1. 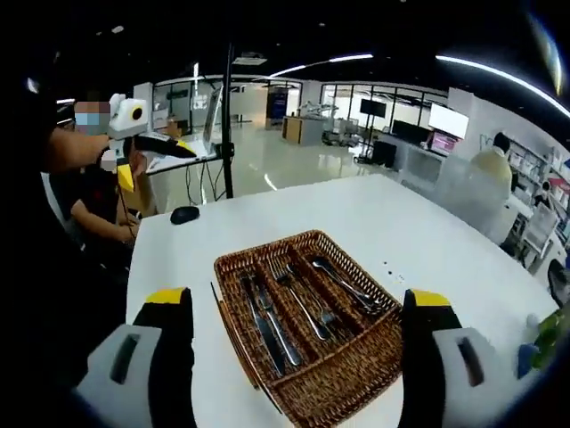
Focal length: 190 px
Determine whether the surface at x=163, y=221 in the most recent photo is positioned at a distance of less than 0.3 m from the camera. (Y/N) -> N
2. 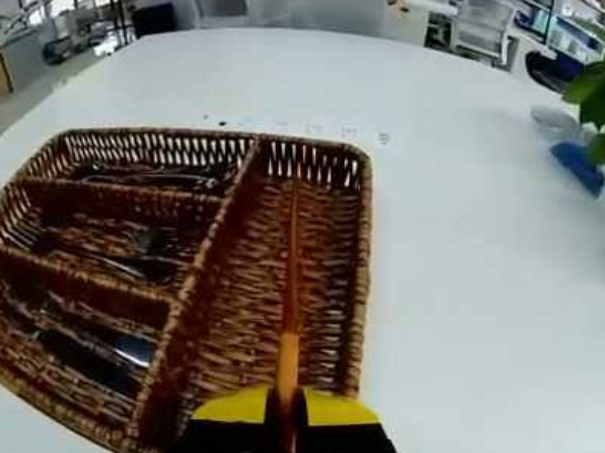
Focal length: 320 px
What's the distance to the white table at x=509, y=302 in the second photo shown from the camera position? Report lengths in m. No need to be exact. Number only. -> 0.24
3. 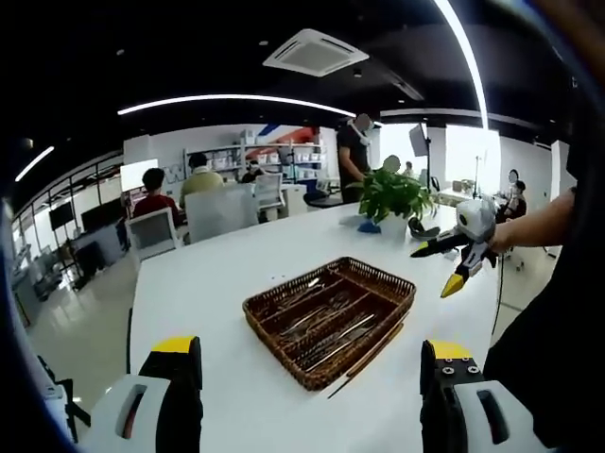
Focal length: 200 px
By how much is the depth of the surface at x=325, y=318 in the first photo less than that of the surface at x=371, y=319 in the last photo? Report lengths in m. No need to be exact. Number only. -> 0.12
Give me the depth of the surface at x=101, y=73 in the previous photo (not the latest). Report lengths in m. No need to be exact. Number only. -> 0.57
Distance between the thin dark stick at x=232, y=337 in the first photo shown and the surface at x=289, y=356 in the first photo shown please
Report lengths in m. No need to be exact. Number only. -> 0.10
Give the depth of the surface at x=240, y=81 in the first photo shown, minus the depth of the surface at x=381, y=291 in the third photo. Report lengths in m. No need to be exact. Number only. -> 4.84
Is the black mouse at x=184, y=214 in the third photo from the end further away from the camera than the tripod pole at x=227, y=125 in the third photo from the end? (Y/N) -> N
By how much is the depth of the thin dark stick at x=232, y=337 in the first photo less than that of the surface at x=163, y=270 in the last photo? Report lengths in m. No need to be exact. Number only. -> 0.39
